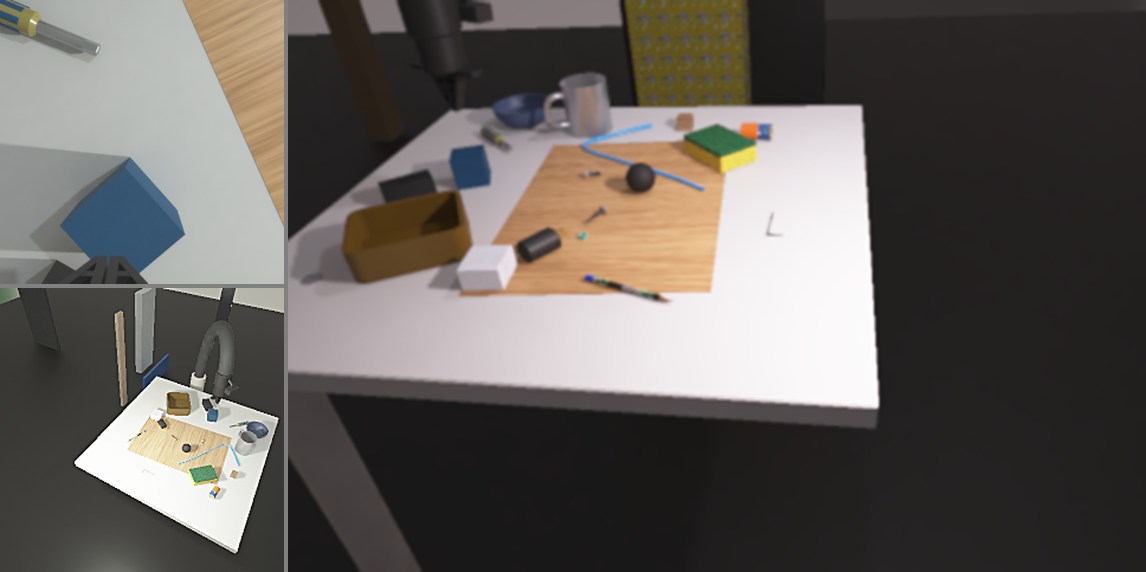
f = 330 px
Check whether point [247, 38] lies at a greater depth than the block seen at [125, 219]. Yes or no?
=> yes
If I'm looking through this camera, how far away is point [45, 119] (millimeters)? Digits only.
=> 221
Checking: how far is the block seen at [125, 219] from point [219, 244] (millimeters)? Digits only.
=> 83
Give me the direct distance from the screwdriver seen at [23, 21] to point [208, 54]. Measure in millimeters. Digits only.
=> 117
